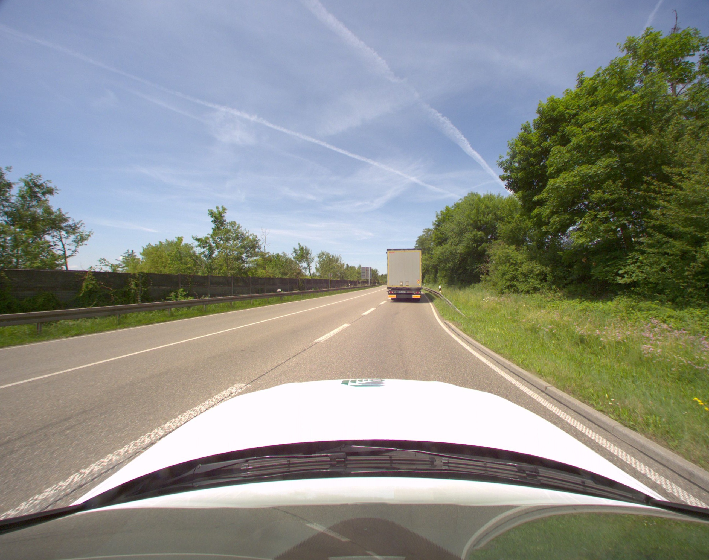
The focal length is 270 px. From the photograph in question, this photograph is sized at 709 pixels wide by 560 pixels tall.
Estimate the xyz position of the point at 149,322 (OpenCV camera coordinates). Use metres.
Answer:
(-8.15, 1.68, 10.29)

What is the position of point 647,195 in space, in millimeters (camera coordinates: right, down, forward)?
(11546, -3299, 10621)

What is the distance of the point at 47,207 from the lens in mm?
11557

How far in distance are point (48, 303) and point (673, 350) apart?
16466 mm

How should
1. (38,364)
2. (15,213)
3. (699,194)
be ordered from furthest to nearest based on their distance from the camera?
(15,213) → (699,194) → (38,364)

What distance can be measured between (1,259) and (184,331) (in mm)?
8814

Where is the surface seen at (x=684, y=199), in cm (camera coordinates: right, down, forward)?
(1022, -244, 833)

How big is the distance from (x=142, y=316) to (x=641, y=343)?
611 inches

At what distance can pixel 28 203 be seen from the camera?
11.7m

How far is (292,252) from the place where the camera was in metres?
47.0

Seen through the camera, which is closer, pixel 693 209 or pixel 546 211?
pixel 693 209

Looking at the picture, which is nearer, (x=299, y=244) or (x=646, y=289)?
(x=646, y=289)

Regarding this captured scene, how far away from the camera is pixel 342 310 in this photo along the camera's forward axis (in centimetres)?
1467

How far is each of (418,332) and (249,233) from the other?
19.6 metres

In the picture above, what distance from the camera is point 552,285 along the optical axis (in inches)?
657

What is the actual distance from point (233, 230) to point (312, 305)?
33.6 feet

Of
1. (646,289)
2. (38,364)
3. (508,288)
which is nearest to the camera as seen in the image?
(38,364)

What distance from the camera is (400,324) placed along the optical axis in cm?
945

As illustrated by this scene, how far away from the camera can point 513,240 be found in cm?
2384

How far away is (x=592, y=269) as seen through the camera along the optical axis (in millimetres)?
13494

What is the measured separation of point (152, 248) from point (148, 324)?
55.5 meters

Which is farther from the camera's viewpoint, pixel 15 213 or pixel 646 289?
pixel 15 213

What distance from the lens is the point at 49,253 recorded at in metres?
11.3
